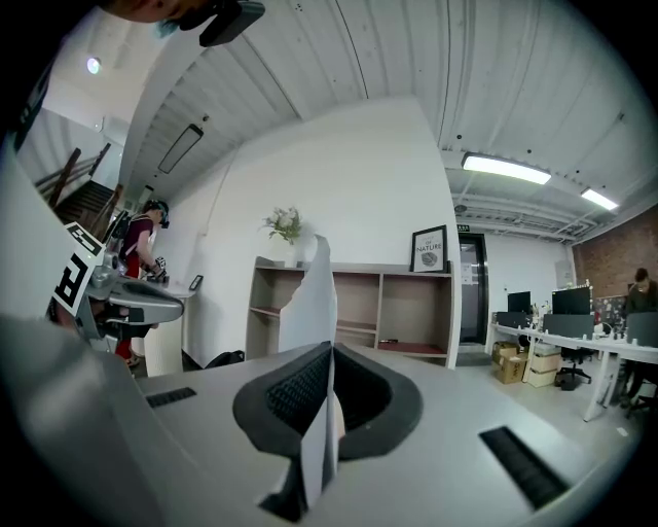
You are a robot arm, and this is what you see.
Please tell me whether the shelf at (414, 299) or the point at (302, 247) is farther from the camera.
the point at (302, 247)
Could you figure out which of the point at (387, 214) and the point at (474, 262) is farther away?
the point at (474, 262)
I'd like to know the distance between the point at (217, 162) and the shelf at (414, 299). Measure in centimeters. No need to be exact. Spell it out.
two hundred ninety centimetres
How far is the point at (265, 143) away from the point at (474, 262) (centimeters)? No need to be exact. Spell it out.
four hundred thirty-seven centimetres
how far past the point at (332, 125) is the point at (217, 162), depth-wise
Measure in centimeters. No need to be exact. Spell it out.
sixty-six centimetres
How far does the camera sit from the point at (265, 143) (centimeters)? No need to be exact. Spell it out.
one hundred thirty-six centimetres
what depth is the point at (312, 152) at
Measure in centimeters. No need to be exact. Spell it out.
one hundred six centimetres
